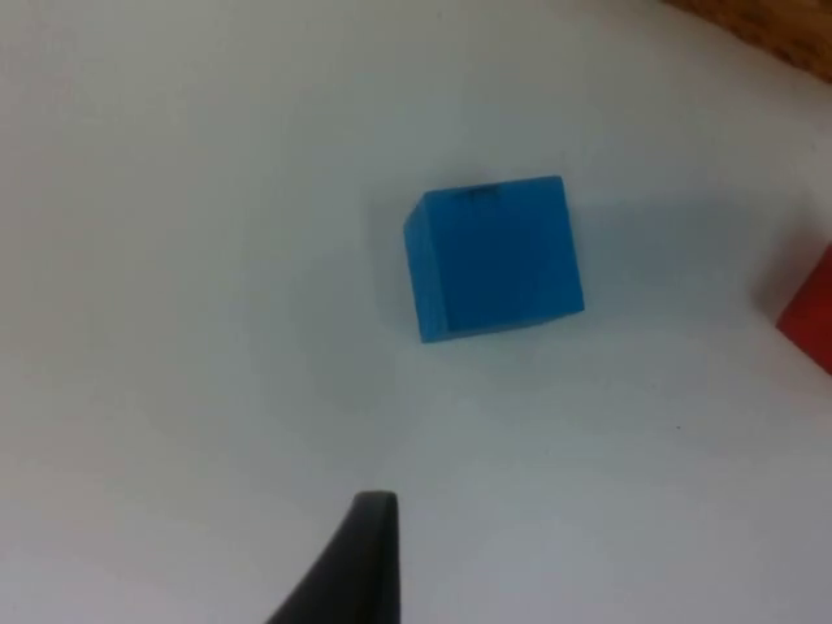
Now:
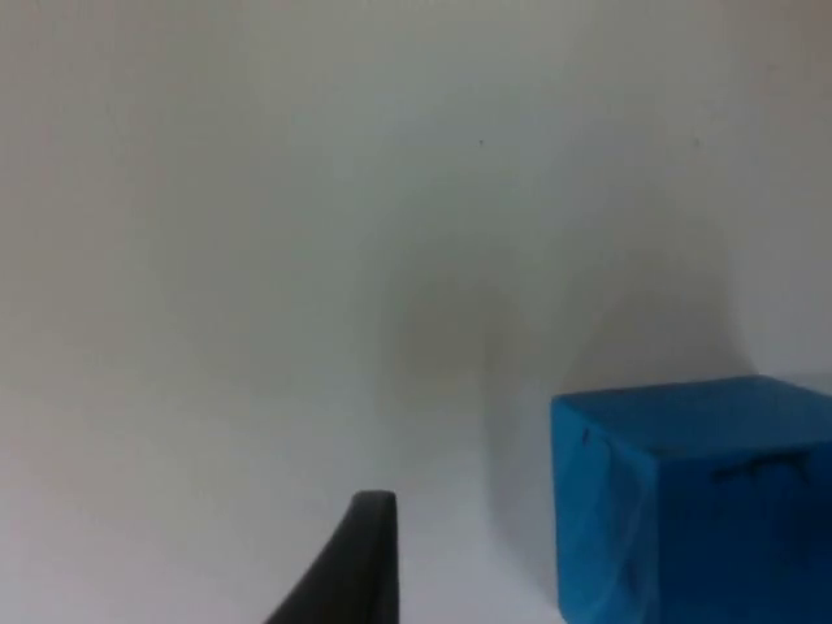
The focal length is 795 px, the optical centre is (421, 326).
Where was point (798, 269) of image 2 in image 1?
[532, 154]
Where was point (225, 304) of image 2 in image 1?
[220, 188]
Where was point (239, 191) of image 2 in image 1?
[223, 130]
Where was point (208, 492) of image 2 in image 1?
[218, 287]
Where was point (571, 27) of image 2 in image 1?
[388, 41]
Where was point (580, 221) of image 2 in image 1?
[406, 136]
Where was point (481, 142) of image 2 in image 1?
[348, 99]
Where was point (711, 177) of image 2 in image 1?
[475, 109]
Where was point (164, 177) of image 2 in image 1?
[184, 126]
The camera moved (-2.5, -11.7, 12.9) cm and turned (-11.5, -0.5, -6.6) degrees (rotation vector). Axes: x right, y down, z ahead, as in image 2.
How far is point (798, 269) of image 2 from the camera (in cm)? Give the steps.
Same point in image 1: (532, 154)
Lens distortion: small
With the camera's turn undone = (532, 154) rotated by (11.5, 0.5, 6.6) degrees = (577, -7)
Shift in y = -7 - 269 = -276 px
Pixels from centre = -7 - 326 = -333 px
Depth = (focal length * move down - pixels from centre * move ahead) / shift = (795 * (-11.7) - (-333) * 12.9) / (-276) = (-9301.5 - (-4295.7)) / (-276) = -5005.8 / (-276) = 18.1 cm
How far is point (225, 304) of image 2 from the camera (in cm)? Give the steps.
Same point in image 1: (220, 188)
Lens distortion: small
With the camera's turn undone = (220, 188) rotated by (11.5, 0.5, 6.6) degrees = (243, -8)
Shift in y = -8 - 304 = -312 px
Pixels from centre = -8 - 326 = -334 px
Depth = (focal length * move down - pixels from centre * move ahead) / shift = (795 * (-11.7) - (-334) * 12.9) / (-312) = (-9301.5 - (-4308.6)) / (-312) = -4992.9 / (-312) = 16.0 cm
